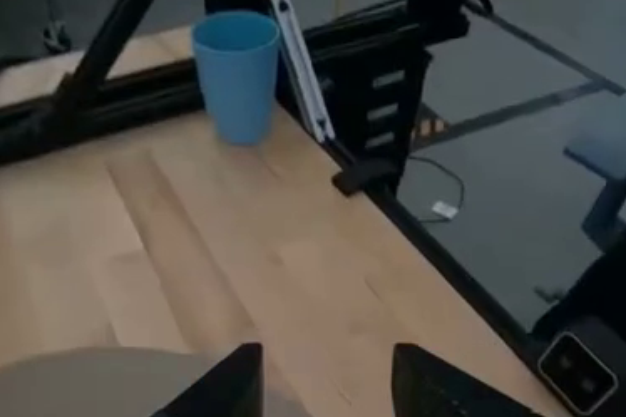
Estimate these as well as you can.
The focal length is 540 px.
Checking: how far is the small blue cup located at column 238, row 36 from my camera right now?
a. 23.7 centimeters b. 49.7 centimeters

b.

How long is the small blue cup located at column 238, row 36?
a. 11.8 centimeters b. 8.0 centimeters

a.

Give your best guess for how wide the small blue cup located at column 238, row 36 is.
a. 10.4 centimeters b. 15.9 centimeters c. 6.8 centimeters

c.

